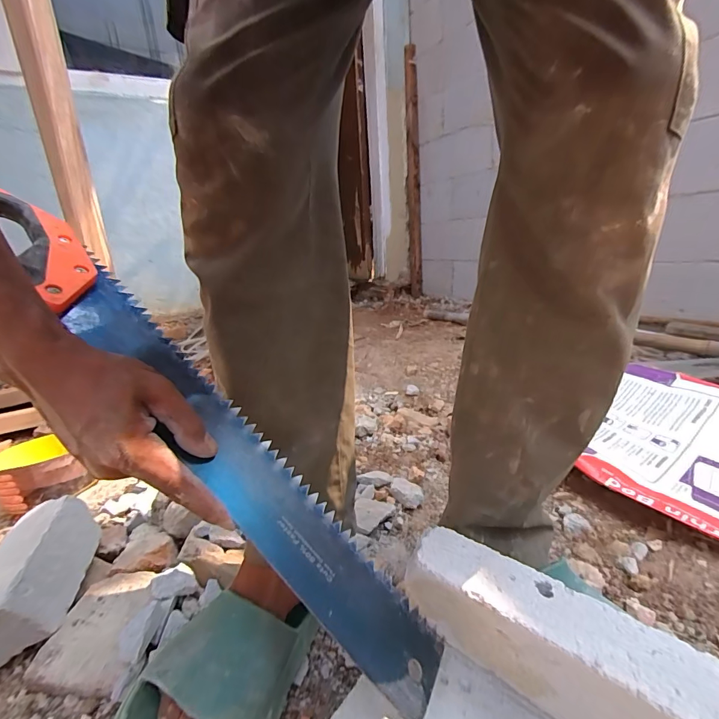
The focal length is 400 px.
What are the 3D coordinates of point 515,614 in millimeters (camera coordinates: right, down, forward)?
(102, 168, 262)

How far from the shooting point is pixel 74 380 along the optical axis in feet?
0.81

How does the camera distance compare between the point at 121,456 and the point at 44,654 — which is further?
the point at 44,654

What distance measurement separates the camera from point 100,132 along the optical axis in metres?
1.53

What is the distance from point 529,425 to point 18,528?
67.4 centimetres

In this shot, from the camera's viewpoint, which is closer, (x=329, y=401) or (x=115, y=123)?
(x=329, y=401)

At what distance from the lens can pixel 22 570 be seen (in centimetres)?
43.3

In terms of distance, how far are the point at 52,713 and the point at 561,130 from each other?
671 millimetres

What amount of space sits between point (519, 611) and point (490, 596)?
0.78 inches

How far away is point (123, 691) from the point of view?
375 millimetres

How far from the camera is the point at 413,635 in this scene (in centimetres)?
29.8

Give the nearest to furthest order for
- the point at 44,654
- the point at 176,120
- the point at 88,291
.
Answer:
the point at 176,120
the point at 88,291
the point at 44,654

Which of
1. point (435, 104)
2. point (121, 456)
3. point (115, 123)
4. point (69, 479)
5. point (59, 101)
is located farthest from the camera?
point (435, 104)

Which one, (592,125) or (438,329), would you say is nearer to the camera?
(592,125)

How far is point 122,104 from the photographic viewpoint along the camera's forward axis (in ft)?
5.15

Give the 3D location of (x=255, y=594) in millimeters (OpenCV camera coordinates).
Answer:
(-98, 222, 367)

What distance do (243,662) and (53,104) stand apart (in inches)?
55.61

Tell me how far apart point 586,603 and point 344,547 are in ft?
0.56

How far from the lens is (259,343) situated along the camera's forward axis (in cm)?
36.0

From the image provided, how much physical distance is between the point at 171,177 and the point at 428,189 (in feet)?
4.30

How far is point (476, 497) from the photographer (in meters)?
0.40

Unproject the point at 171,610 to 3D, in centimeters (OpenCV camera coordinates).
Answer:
(-21.6, 28.9, 44.4)

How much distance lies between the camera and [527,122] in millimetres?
306
